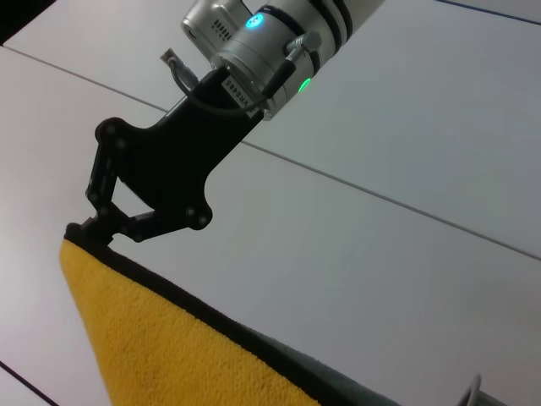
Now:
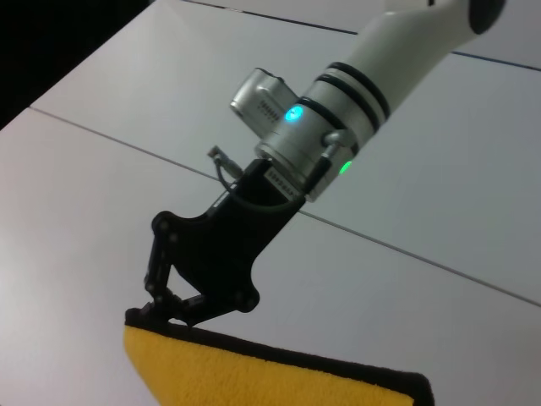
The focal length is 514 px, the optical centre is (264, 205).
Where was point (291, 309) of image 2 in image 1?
[260, 248]
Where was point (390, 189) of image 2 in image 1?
[360, 130]
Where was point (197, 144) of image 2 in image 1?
[165, 84]
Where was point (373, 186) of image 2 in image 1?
[343, 127]
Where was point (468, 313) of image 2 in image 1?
[432, 248]
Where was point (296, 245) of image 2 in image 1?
[266, 186]
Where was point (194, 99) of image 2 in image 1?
[162, 38]
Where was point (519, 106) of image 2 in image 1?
[490, 47]
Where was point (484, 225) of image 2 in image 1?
[451, 164]
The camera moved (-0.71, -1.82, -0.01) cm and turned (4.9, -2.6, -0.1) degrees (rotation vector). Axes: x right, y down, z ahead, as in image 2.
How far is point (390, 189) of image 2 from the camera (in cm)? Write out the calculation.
Same point in image 1: (360, 130)
Lens distortion: small
With the camera's turn undone = (360, 130) rotated by (-4.9, 2.6, 0.1) degrees = (384, 174)
Parallax in y = 174 - 189 = -15 px
Pixels from centre = 174 - 205 = -31 px
Depth = (focal length * move down - pixels from centre * move ahead) / parallax = (514 * (-1.82) - (-31) * (-0.01)) / (-15) = (-935.48 - 0.31) / (-15) = -935.79 / (-15) = 62.4 cm
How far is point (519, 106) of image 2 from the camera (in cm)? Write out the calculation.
Same point in image 1: (490, 47)
Lens distortion: small
With the camera's turn undone = (490, 47) rotated by (-4.9, 2.6, 0.1) degrees = (513, 92)
Parallax in y = 92 - 106 = -14 px
Pixels from centre = 92 - 205 = -113 px
Depth = (focal length * move down - pixels from centre * move ahead) / parallax = (514 * (-1.82) - (-113) * (-0.01)) / (-14) = (-935.48 - 1.13) / (-14) = -936.61 / (-14) = 66.9 cm
